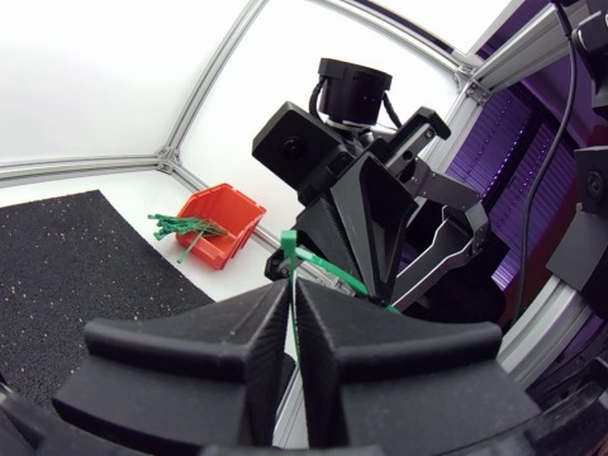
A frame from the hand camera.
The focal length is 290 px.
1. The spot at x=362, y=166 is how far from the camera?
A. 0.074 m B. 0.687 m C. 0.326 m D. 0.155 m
D
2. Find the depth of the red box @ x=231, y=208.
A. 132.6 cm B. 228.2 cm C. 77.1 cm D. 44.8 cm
C
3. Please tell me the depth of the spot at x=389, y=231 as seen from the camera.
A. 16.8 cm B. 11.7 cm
A
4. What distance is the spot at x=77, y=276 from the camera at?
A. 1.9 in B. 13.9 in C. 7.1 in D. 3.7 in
B
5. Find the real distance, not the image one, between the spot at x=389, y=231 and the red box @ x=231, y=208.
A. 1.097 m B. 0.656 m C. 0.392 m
B
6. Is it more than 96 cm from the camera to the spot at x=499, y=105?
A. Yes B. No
A
